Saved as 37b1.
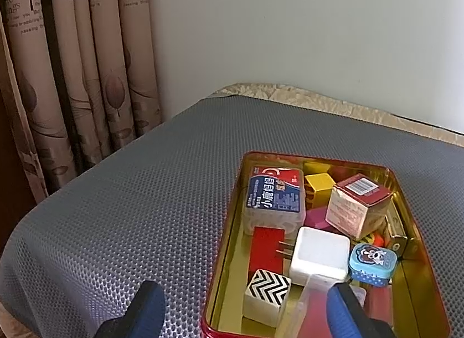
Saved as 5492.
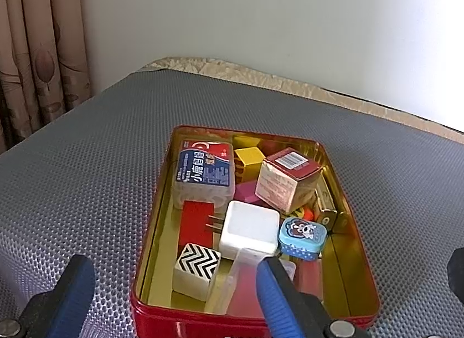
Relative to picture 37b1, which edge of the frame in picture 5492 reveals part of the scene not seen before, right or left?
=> right
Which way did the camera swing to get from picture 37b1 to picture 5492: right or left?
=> right
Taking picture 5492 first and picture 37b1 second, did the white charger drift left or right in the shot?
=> right
